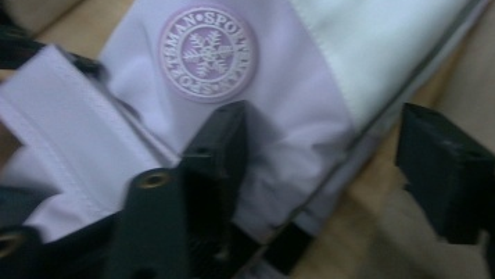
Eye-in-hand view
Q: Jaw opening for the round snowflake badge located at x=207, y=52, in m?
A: 0.031 m
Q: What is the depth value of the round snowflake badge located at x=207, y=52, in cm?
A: 9.7 cm
